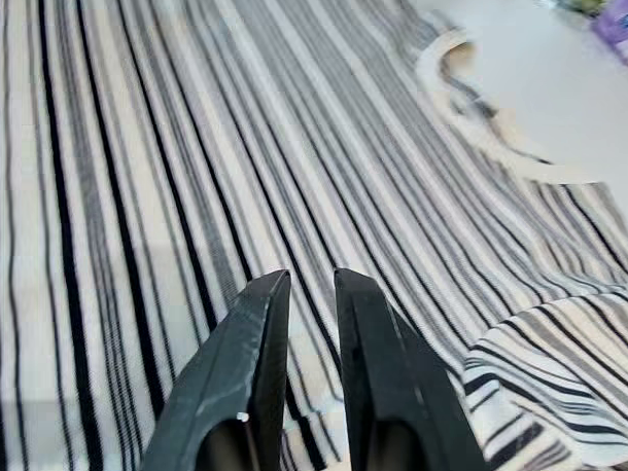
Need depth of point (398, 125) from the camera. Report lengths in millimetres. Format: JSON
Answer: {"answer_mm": 251}
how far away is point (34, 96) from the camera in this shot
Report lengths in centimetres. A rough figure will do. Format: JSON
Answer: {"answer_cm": 17}
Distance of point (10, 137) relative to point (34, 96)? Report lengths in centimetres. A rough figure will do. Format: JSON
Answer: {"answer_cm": 3}
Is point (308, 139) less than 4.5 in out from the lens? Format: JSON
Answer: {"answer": false}
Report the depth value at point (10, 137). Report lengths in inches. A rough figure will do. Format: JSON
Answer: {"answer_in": 6}
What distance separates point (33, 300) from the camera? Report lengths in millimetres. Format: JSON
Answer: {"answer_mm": 122}
